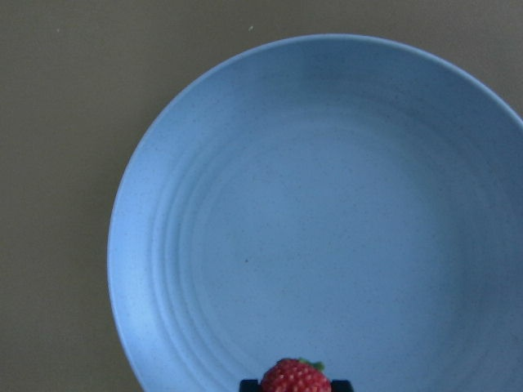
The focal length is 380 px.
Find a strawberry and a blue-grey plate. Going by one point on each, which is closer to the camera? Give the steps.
Strawberry: at (291, 375), depth ≈ 13.0 cm
Blue-grey plate: at (319, 206), depth ≈ 20.6 cm
Compare the depths: 13.0 < 20.6
Closer to the camera: strawberry
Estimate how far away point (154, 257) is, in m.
0.218
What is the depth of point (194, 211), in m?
0.222
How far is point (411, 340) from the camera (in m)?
0.191
